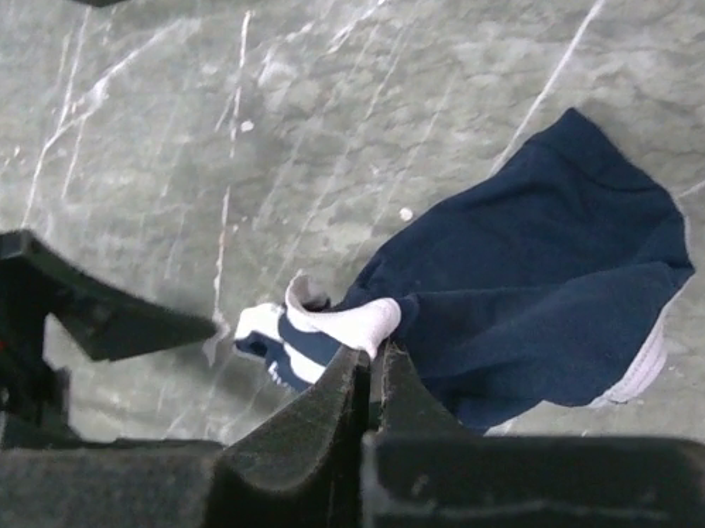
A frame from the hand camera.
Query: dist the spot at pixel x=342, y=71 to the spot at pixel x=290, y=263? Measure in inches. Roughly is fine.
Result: roughly 4 in
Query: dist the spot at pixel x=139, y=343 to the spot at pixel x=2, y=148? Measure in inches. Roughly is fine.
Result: roughly 8 in
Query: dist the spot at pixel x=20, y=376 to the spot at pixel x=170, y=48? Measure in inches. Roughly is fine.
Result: roughly 8 in
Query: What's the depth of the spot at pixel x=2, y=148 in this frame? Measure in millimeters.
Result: roughly 469 mm
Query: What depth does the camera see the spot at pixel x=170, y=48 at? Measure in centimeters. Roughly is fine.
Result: roughly 38 cm
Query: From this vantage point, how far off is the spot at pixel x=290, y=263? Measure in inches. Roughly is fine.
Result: roughly 14 in
